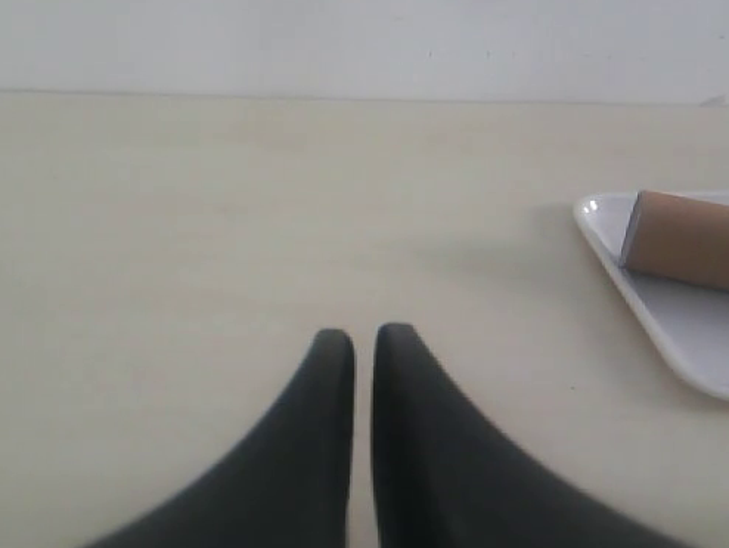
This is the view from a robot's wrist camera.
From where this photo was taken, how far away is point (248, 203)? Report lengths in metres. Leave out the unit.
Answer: 0.511
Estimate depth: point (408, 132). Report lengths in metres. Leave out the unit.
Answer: 0.616
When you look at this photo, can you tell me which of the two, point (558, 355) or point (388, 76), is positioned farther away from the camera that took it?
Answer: point (388, 76)
